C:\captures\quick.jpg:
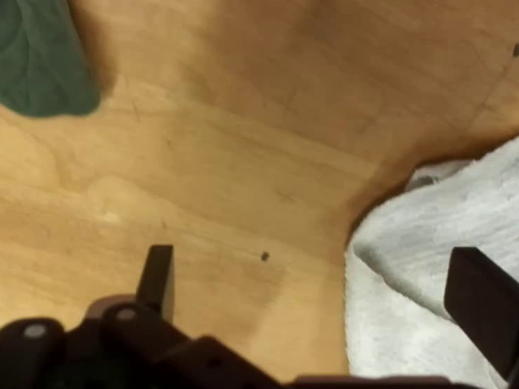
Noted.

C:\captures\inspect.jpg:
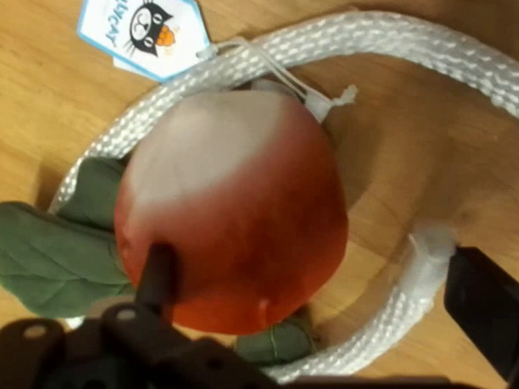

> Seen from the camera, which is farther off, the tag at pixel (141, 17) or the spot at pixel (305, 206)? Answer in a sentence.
Comparing how far the tag at pixel (141, 17) and the spot at pixel (305, 206) are from the camera, the farther is the tag at pixel (141, 17).
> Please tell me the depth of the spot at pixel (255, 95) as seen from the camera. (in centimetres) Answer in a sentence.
From the lens, the spot at pixel (255, 95) is about 17.6 cm away.
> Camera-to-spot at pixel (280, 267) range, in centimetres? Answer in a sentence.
The spot at pixel (280, 267) appears at a camera distance of 15.9 cm.
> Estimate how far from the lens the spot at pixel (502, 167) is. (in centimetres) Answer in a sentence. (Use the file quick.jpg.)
Measured from the camera, the spot at pixel (502, 167) is 26.4 cm away.
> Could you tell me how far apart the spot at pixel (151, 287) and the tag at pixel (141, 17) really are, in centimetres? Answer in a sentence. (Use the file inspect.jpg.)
The distance of the spot at pixel (151, 287) from the tag at pixel (141, 17) is about 10.7 cm.
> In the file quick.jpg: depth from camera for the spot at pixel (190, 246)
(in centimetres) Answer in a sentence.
Along the camera's viewing axis, the spot at pixel (190, 246) is 29.4 cm out.
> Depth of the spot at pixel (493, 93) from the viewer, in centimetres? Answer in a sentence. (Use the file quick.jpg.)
Measured from the camera, the spot at pixel (493, 93) is 25.8 cm away.
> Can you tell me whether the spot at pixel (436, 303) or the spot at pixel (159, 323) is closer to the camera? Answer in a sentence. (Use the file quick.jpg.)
The nearer to the camera, of the spot at pixel (436, 303) and the spot at pixel (159, 323), is the spot at pixel (159, 323).
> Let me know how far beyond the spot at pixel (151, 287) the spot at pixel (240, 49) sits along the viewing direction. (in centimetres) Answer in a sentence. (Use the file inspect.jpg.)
The distance from the camera to the spot at pixel (240, 49) exceeds that to the spot at pixel (151, 287) by 5.4 cm.
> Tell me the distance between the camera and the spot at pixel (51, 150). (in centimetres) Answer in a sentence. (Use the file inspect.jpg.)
From where the picture was taken, the spot at pixel (51, 150) is about 22.1 cm away.
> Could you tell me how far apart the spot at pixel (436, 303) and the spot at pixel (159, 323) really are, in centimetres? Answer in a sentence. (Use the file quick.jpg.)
A straight line from the spot at pixel (436, 303) to the spot at pixel (159, 323) would be 21.7 cm long.
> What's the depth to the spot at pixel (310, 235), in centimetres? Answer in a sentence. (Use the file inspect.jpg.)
The depth of the spot at pixel (310, 235) is 16.3 cm.
